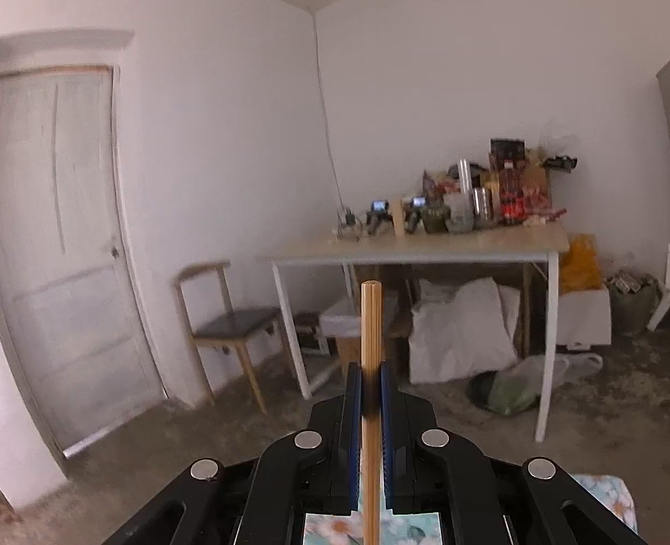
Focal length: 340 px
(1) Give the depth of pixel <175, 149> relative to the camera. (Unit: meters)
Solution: Around 1.72m.
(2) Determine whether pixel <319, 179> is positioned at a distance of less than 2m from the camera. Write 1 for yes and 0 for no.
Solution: 0
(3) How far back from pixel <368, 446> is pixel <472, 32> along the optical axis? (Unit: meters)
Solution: Around 1.70m deeper.
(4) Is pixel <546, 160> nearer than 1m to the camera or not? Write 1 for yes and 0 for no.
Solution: 0
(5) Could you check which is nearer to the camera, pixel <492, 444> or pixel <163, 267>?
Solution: Should be pixel <492, 444>.
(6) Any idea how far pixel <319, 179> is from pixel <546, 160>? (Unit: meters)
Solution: Straight line: 1.65m.
